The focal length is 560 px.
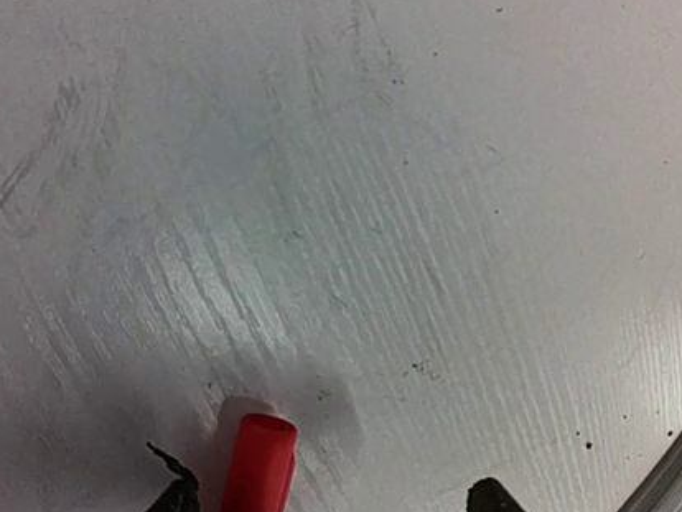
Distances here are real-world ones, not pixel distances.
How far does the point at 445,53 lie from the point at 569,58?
0.046 meters

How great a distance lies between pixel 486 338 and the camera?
13.6 centimetres

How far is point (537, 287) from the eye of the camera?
0.144 meters

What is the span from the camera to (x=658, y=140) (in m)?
0.168

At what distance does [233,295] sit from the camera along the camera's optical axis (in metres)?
0.105

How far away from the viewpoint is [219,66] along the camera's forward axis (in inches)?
3.88

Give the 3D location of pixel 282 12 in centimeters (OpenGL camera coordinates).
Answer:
(-1.2, 4.8, -10.3)

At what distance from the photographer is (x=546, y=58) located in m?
0.138

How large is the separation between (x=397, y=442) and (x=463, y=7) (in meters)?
0.104

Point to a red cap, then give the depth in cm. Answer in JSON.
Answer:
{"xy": [249, 509], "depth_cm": 10.3}

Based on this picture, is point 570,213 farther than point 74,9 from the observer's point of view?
Yes

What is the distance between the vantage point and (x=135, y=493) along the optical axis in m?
0.099

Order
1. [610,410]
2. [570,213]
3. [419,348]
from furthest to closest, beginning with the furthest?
[610,410], [570,213], [419,348]

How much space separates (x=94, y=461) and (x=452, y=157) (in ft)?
0.327

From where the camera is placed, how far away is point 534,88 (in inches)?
5.38

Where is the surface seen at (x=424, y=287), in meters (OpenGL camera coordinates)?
(0.019, -0.007, -0.125)

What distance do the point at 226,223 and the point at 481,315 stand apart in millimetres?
68
